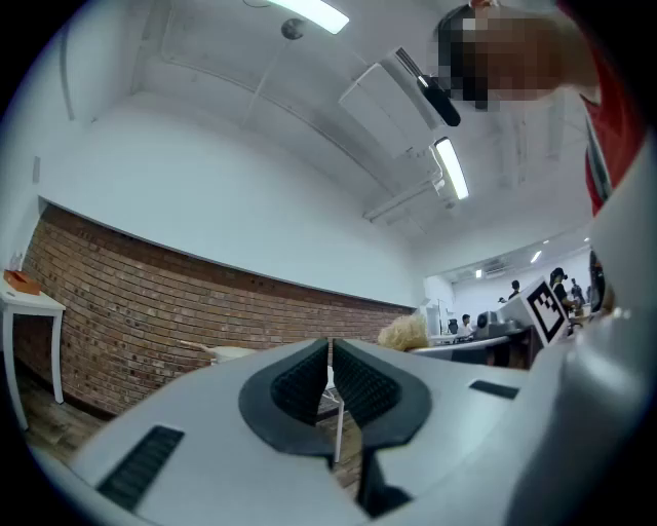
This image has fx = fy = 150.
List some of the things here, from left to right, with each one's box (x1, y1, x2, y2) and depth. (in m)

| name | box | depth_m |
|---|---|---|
| white chair | [180, 340, 344, 463] | 0.859 |
| beige fluffy object | [378, 313, 429, 351] | 0.124 |

